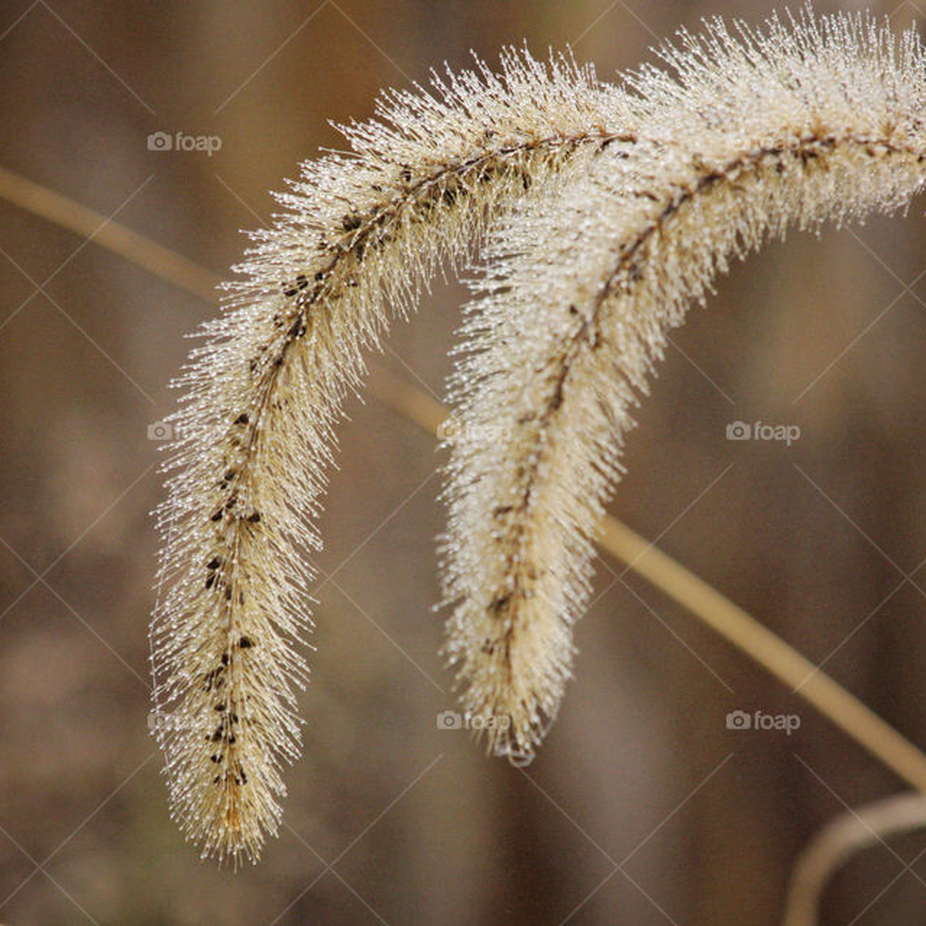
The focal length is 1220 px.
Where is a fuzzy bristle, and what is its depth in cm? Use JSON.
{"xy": [628, 297], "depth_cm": 11.0}
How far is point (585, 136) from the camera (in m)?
0.122
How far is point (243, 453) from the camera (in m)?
0.125
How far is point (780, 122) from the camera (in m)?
0.115
